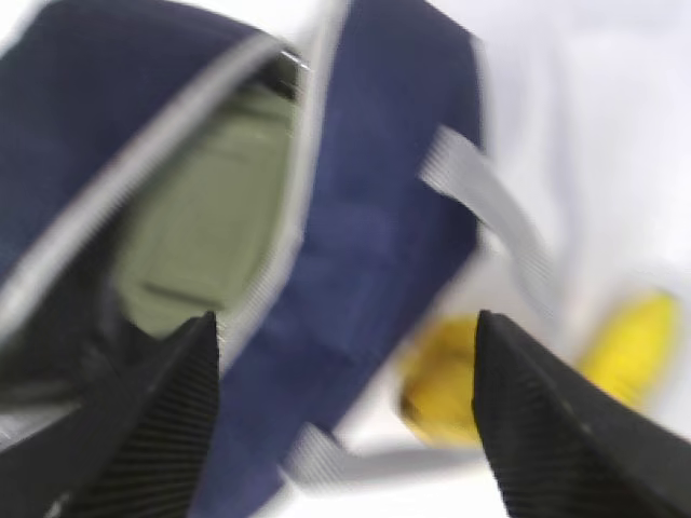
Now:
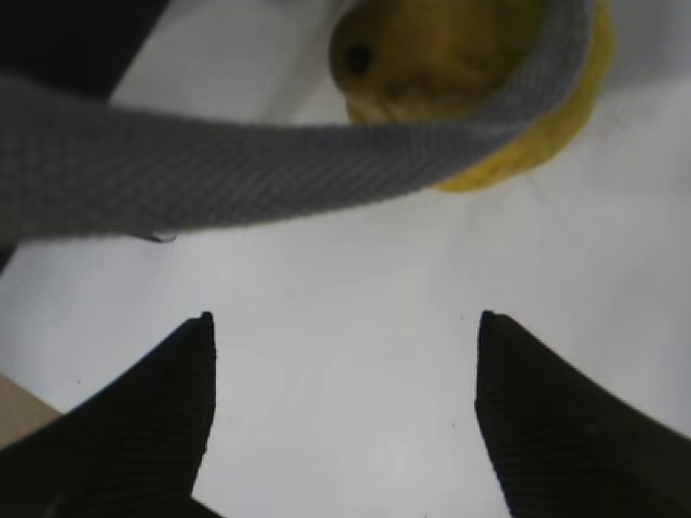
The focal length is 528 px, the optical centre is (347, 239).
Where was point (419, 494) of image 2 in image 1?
out of view
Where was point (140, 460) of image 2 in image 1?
on the gripper
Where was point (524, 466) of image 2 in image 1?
on the gripper
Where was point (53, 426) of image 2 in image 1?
on the gripper
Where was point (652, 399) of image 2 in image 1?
out of view
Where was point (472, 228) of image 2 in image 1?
out of view
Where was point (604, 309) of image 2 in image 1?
out of view
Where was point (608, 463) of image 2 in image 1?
on the gripper
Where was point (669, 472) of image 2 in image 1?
on the gripper
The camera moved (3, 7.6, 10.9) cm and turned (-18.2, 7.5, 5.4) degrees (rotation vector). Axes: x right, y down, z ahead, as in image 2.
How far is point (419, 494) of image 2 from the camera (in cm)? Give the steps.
Same point in image 1: out of view, so can't triangulate
Depth ≈ 24.2 cm
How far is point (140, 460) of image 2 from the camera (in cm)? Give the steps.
Same point in image 1: it moves with the camera, so can't triangulate
Depth ≈ 8.1 cm
